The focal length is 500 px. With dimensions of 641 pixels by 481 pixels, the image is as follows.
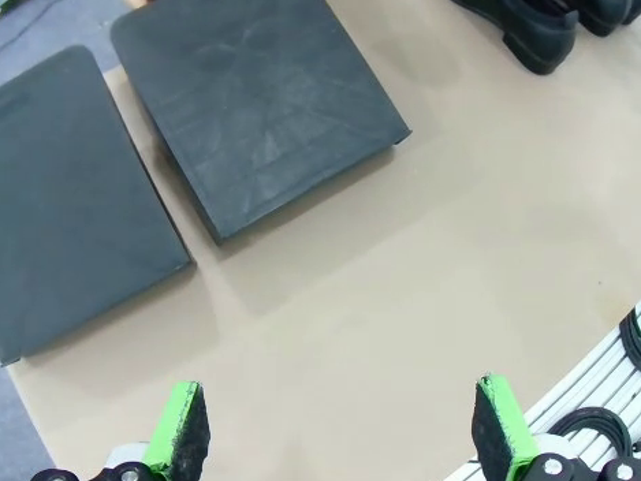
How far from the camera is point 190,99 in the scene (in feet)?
1.450

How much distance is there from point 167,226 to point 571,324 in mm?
430

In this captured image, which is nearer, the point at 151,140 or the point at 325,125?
the point at 325,125

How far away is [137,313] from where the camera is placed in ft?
1.546

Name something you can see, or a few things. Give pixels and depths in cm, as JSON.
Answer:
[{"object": "stand", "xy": [258, 85], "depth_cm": 45.5}]

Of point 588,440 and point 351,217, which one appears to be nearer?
point 351,217

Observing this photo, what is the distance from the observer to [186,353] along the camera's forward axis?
18.19 inches

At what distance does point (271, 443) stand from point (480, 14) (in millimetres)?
580

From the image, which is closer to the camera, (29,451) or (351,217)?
(351,217)

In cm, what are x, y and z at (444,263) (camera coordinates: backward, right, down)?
(-50.1, 12.9, 2.3)

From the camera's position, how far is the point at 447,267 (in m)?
0.500

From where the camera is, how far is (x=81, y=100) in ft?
1.379

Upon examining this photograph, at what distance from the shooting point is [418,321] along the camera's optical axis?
481mm

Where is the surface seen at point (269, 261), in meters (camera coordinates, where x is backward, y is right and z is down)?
(-0.494, -0.051, 0.021)

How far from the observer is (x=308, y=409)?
0.451m

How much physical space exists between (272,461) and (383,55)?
0.477 meters

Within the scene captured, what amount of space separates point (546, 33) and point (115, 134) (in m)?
0.493

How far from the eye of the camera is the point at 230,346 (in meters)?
0.466
